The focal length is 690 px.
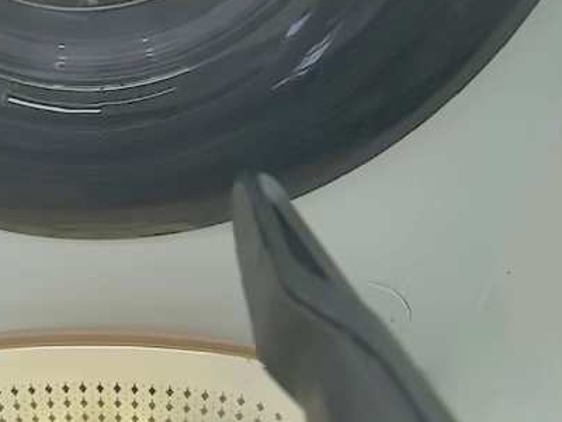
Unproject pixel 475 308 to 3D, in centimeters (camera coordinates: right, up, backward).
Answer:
(13.8, -6.9, -58.8)

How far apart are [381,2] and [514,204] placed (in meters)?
0.206

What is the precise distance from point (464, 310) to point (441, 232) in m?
0.090

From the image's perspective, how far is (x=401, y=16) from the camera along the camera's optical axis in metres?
0.366

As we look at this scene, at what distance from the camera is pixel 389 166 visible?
47.5 centimetres

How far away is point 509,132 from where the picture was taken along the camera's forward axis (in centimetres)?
47.2

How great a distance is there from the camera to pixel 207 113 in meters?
0.392

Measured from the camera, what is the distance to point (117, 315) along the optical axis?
0.533m

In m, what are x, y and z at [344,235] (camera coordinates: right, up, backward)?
(0.040, -0.015, -0.511)

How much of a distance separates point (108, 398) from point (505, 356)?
1.186 ft

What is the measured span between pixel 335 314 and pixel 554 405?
0.630m

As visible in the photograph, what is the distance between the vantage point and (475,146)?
1.560ft

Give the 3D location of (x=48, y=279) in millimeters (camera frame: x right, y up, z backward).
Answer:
(-166, -52, -495)

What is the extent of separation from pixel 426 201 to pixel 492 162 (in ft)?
0.156

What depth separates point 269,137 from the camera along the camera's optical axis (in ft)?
1.309

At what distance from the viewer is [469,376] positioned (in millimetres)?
673

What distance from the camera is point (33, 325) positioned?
0.524 meters

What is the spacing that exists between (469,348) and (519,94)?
30.7 centimetres
